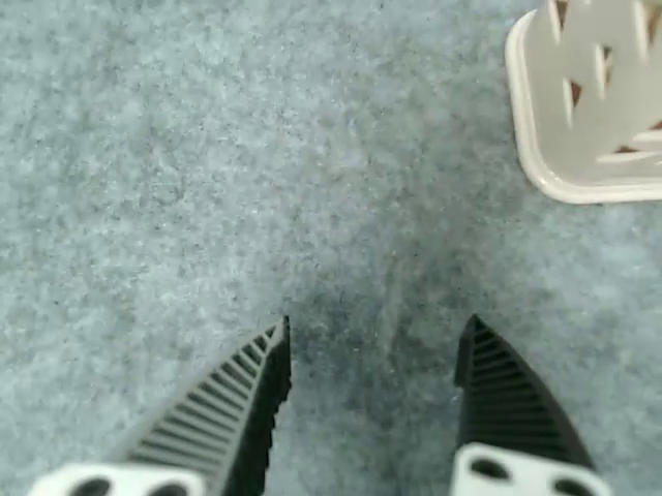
> please estimate depth for the spot at (295, 71)
In inches, please. Answer in a sentence.
Along the camera's viewing axis, the spot at (295, 71) is 5.9 inches out.
> What distance separates the spot at (79, 164) from the camera (inches)? Answer in a sentence.
The estimated depth of the spot at (79, 164) from the camera is 5.7 inches.
> If you measured straight from the spot at (147, 280) to the spot at (295, 71) with a ruler, what would you get (inches)? Answer in a sentence.
The spot at (147, 280) and the spot at (295, 71) are 3.1 inches apart.
> What's the camera depth reading for the spot at (48, 302) (inches)? Answer in a sentence.
The spot at (48, 302) has a depth from the camera of 5.5 inches.
